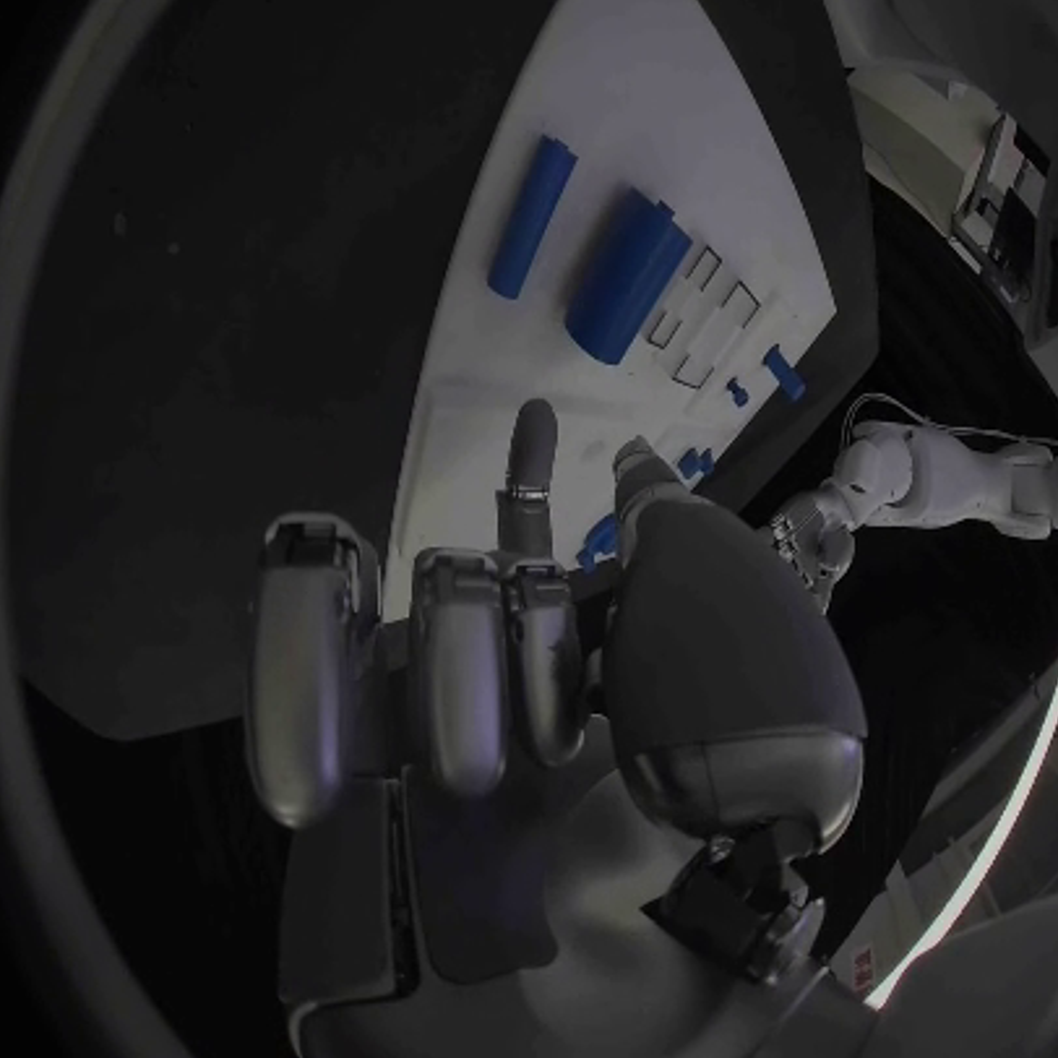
**Question:** Tell me the width of the cylinders seen at (629, 277) in the real world. (Unit: mm)
**Answer:** 33

**Question:** Report the longest visible dimension of the cylinders seen at (629, 277). (Unit: mm)
**Answer:** 61

